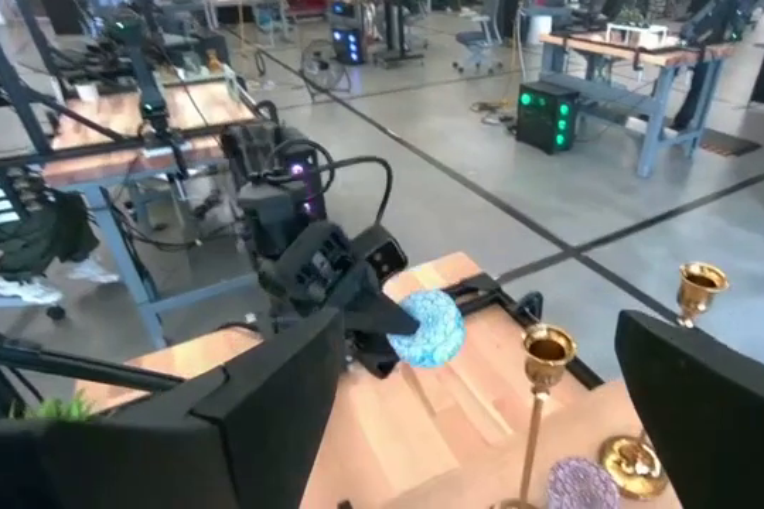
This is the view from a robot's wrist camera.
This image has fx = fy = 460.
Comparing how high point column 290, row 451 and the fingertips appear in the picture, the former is lower.
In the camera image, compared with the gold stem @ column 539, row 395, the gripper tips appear higher.
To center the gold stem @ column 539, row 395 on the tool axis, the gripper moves 5 centimetres right and 13 centimetres down.
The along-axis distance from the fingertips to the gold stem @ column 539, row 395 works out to 15 centimetres.
